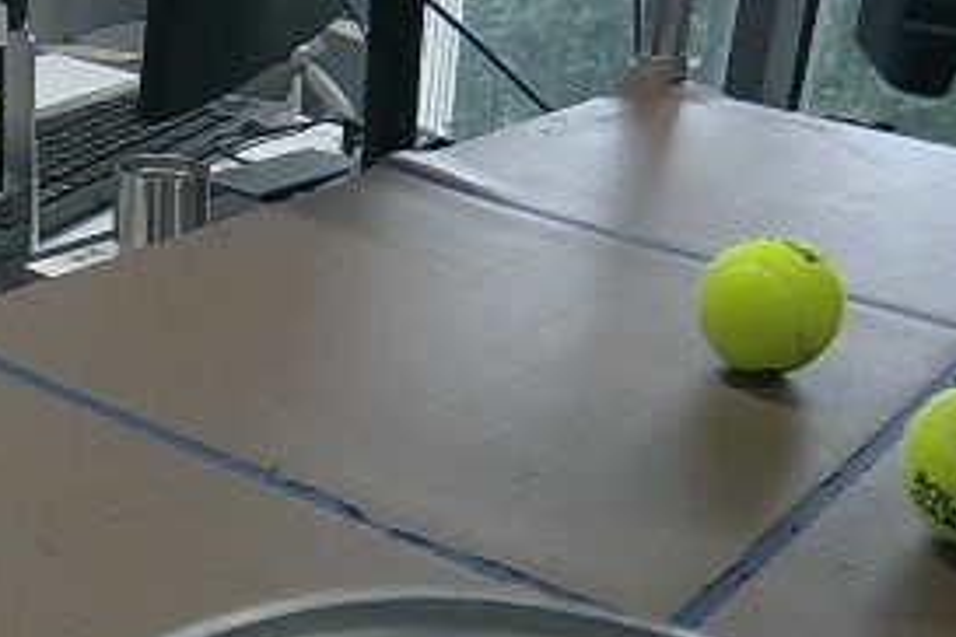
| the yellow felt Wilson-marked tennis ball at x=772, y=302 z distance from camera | 29.8 in |
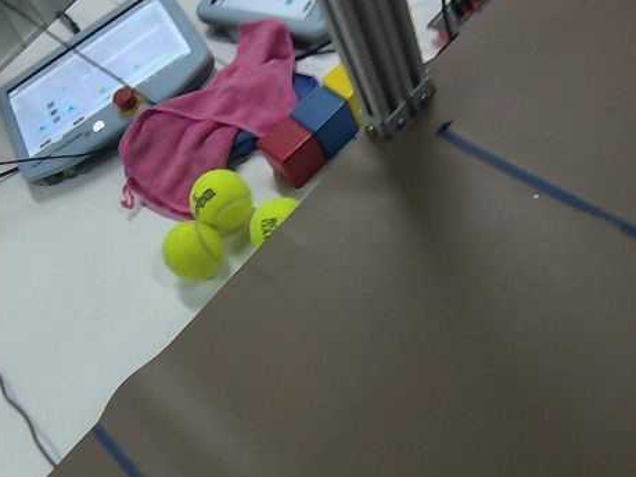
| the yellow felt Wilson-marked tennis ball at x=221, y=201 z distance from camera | 26.8 in |
